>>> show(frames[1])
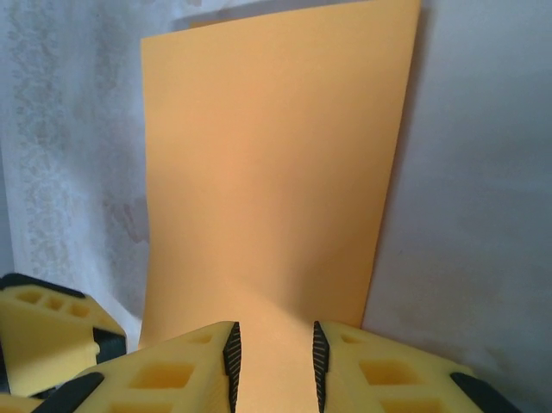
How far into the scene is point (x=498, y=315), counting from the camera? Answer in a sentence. The camera depth at point (x=498, y=315) is 2.6 inches.
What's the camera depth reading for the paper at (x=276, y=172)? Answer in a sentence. Seen from the camera, the paper at (x=276, y=172) lies at a depth of 3.9 inches.
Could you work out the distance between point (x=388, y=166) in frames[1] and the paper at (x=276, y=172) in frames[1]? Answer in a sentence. The estimated distance from the paper at (x=276, y=172) in frames[1] to point (x=388, y=166) in frames[1] is 1.3 inches.
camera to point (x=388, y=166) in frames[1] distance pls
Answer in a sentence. Point (x=388, y=166) in frames[1] is at a depth of 3.0 inches.
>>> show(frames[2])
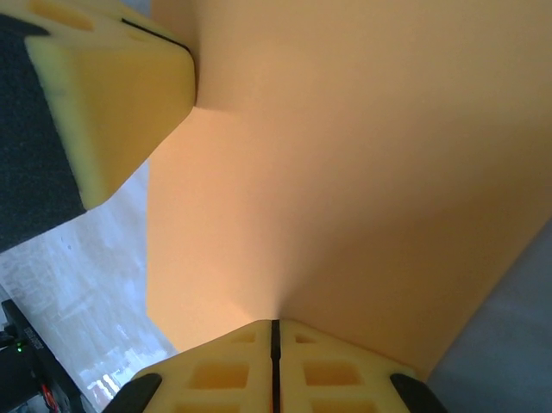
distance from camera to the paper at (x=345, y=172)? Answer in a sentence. The paper at (x=345, y=172) is at a depth of 2.6 inches.
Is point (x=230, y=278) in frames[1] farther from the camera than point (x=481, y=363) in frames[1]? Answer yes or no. yes
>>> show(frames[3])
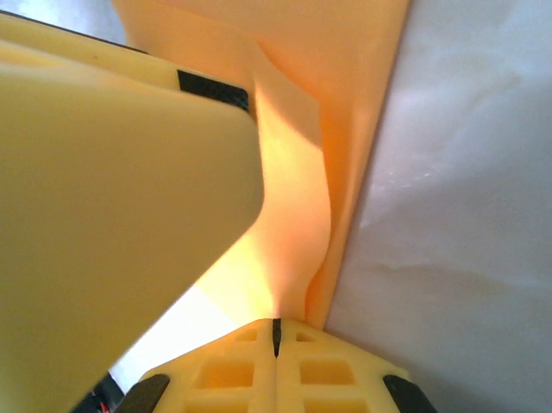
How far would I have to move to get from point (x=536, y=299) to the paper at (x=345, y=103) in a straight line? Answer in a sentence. The vector from point (x=536, y=299) to the paper at (x=345, y=103) has a length of 1.7 inches.
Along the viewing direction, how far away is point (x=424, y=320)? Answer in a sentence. The estimated depth of point (x=424, y=320) from the camera is 2.5 inches.
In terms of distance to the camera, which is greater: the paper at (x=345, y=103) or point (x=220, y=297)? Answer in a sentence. Checking the paper at (x=345, y=103) against point (x=220, y=297), the farther from the camera turns out to be point (x=220, y=297).
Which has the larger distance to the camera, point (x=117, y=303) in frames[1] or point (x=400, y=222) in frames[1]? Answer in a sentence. Of the two, point (x=117, y=303) in frames[1] and point (x=400, y=222) in frames[1], the farther is point (x=117, y=303) in frames[1].
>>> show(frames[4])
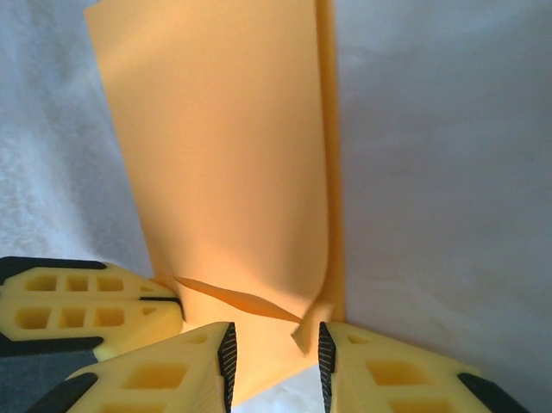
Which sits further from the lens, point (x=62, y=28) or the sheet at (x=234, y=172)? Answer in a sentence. Of the sheet at (x=234, y=172) and point (x=62, y=28), the camera is farther from point (x=62, y=28).
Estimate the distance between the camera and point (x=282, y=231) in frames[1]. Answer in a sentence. The z-distance from the camera to point (x=282, y=231) in frames[1] is 3.9 inches.
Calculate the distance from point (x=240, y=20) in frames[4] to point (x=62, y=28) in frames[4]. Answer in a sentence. The Euclidean distance from point (x=240, y=20) in frames[4] to point (x=62, y=28) in frames[4] measures 4.3 inches.
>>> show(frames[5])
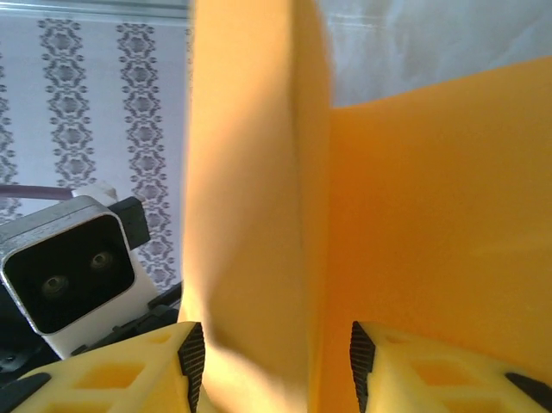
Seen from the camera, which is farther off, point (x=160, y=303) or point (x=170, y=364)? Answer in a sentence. As for point (x=160, y=303) and point (x=170, y=364), the farther away is point (x=160, y=303).
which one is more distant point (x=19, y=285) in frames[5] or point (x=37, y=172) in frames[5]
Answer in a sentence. Of point (x=19, y=285) in frames[5] and point (x=37, y=172) in frames[5], the one sitting further away is point (x=37, y=172) in frames[5].
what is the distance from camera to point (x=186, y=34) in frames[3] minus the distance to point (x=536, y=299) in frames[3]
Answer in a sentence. The additional distance from the camera to point (x=186, y=34) in frames[3], beyond point (x=536, y=299) in frames[3], is 1.6 inches.
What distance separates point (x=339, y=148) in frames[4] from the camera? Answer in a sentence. The camera's distance to point (x=339, y=148) in frames[4] comes out to 3.0 inches.
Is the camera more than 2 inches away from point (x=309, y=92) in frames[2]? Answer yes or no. yes
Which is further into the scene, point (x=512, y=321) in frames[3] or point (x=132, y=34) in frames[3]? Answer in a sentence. When point (x=512, y=321) in frames[3] and point (x=132, y=34) in frames[3] are compared by camera distance, the farther is point (x=132, y=34) in frames[3].
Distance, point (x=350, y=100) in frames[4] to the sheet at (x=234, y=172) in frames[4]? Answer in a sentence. The direct distance between point (x=350, y=100) in frames[4] and the sheet at (x=234, y=172) in frames[4] works out to 1.7 inches.
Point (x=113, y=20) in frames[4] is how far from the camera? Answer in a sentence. Looking through the camera, point (x=113, y=20) in frames[4] is about 4.7 inches away.
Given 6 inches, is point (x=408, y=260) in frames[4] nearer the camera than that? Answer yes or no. yes
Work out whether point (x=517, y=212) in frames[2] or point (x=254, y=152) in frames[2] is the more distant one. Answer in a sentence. Between point (x=517, y=212) in frames[2] and point (x=254, y=152) in frames[2], the one lying at greater depth is point (x=254, y=152) in frames[2].
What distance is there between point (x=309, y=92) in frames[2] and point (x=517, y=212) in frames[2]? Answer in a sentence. The estimated distance from point (x=517, y=212) in frames[2] to point (x=309, y=92) in frames[2] is 1.6 inches.
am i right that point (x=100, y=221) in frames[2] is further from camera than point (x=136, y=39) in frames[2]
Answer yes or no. yes
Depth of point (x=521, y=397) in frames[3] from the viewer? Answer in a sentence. From the look of it, point (x=521, y=397) in frames[3] is 2.2 inches from the camera.
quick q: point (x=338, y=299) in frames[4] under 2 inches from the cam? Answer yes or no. no
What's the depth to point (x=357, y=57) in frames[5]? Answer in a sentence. The distance from the camera to point (x=357, y=57) in frames[5] is 10.2 inches.
